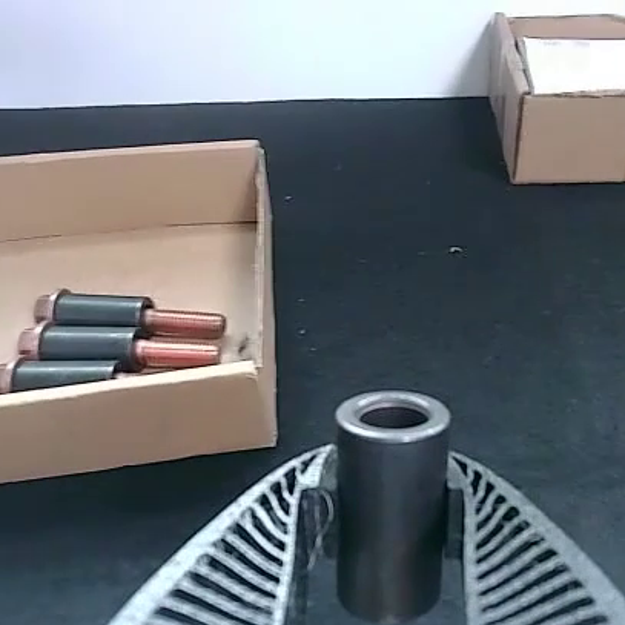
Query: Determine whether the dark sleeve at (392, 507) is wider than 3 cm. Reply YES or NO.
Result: NO
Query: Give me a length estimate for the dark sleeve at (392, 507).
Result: 4.1 cm
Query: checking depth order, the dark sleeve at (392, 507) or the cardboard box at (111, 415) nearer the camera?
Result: the dark sleeve
